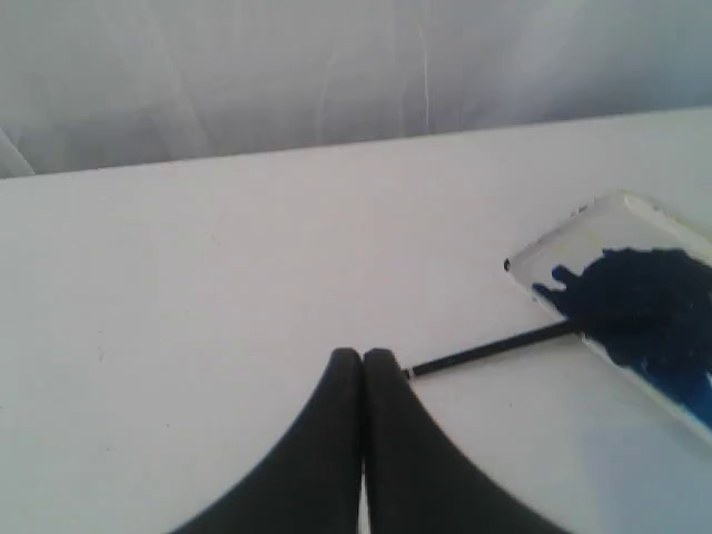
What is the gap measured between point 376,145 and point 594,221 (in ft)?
0.942

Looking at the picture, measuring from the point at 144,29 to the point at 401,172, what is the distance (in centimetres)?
35.1

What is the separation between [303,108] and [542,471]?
539 mm

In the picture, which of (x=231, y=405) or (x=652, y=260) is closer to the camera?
(x=231, y=405)

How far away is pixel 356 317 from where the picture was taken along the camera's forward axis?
0.547 m

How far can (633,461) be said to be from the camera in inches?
17.12

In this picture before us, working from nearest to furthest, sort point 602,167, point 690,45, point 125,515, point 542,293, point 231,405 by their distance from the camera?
point 125,515 < point 231,405 < point 542,293 < point 602,167 < point 690,45

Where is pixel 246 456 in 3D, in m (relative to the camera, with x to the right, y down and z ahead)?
(-0.091, 0.180, 0.462)

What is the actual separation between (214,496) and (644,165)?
588mm

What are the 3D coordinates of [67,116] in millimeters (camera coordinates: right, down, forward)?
(-386, -170, 745)

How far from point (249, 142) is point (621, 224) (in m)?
0.505

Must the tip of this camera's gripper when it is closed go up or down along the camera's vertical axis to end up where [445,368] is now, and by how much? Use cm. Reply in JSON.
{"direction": "down", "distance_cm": 8.4}

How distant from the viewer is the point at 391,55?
27.88 inches

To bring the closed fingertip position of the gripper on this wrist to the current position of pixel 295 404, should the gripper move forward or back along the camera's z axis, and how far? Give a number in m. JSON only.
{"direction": "forward", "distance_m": 0.370}

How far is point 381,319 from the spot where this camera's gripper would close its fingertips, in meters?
0.426

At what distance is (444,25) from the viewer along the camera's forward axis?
680 millimetres

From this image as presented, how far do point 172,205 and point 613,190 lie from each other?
52.4 centimetres

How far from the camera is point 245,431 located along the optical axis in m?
0.478

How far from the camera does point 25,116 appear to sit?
73.8 centimetres

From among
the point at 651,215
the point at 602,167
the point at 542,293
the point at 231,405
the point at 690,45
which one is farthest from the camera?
the point at 690,45

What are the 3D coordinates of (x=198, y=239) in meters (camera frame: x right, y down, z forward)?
(-0.181, -0.003, 0.639)

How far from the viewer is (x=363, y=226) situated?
24.84 inches

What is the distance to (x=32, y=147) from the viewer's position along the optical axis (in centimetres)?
78.1

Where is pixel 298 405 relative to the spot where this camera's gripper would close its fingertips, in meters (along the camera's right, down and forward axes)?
(-0.051, 0.114, 0.370)

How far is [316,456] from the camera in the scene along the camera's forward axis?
0.251 ft

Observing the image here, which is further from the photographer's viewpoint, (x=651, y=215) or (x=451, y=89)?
(x=451, y=89)
